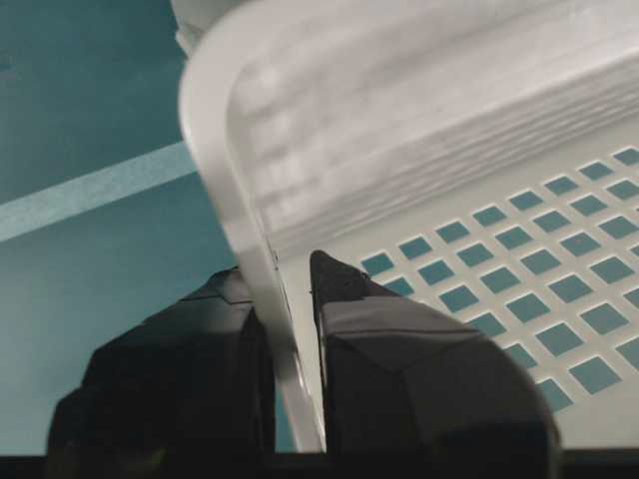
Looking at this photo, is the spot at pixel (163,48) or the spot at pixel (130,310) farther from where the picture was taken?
The spot at pixel (130,310)
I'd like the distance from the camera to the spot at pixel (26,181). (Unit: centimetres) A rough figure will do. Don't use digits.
Twenty-one centimetres
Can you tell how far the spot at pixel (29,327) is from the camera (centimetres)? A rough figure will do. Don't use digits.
Twenty-three centimetres
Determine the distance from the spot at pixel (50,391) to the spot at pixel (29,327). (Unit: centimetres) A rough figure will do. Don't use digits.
Three centimetres
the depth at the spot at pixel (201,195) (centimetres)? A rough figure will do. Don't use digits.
Twenty-three centimetres
